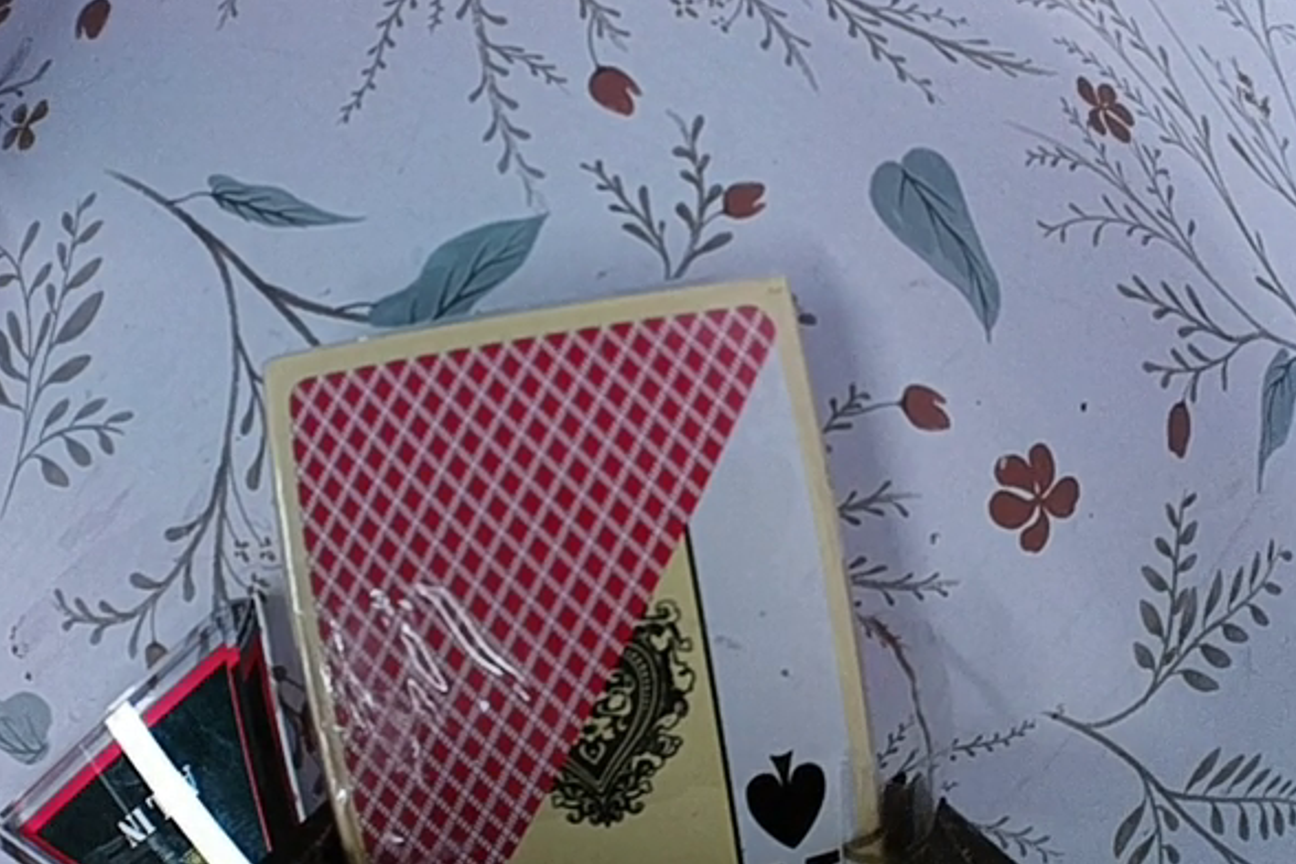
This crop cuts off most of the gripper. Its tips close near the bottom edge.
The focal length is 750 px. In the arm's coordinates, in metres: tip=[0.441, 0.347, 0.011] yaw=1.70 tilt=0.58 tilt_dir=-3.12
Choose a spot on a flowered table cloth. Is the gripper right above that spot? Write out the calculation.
Flowered table cloth: at (1019, 155)
Going straight down, the gripper lands at: (628, 835)
Error right in the picture ≈ 0.073 m
Error up in the picture ≈ 0.104 m
Picture right, in the arm's axes = (cos(yaw), sin(yaw)) = (cos(1.70), sin(1.70)) = (-0.129, 0.992)
Picture up, in the arm's axes = (-sin(yaw), cos(yaw)) = (-0.992, -0.129)
Move = error right × picture right + error up × picture up = 0.073 × (-0.129, 0.992) + 0.104 × (-0.992, -0.129) = (-0.113, 0.059) m
Target = tip + move = (0.441, 0.347) + (-0.113, 0.059) = (0.328, 0.406) m
Length of the move = √((-0.113)² + 0.059²) = 0.127 m
Lined up (within 0.02 m)? 0.127 ≥ 0.02, so no
